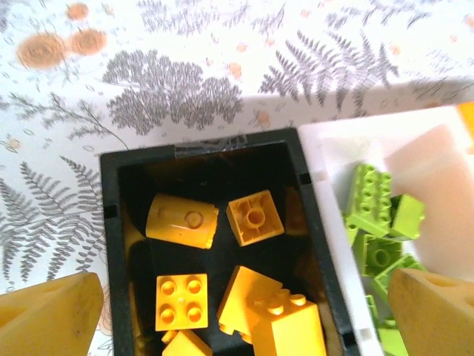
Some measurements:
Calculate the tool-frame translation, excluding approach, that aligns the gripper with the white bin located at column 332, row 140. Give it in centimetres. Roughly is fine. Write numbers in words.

right: six centimetres; up: one centimetre

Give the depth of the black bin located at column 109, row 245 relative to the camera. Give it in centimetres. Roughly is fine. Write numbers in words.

fifteen centimetres

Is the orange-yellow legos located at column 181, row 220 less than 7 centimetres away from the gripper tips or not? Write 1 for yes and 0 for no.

0

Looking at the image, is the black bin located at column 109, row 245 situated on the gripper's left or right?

left

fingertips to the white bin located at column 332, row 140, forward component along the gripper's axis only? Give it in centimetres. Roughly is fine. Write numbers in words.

twelve centimetres

